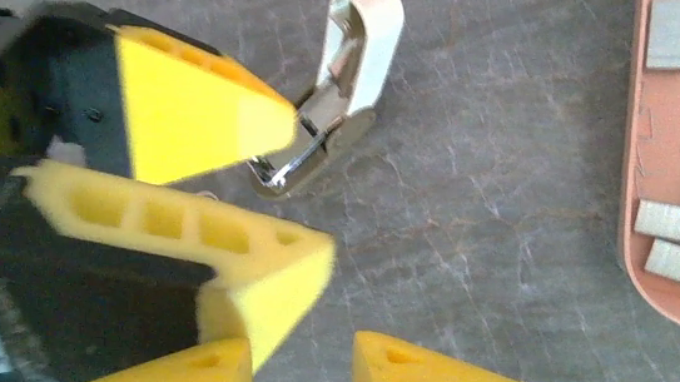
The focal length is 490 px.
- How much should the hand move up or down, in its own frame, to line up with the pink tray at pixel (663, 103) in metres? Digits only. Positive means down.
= -0.017
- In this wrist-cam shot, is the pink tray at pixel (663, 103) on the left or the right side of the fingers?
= right
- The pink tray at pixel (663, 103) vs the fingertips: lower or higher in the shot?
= higher
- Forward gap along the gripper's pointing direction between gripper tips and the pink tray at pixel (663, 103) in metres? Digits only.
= 0.103
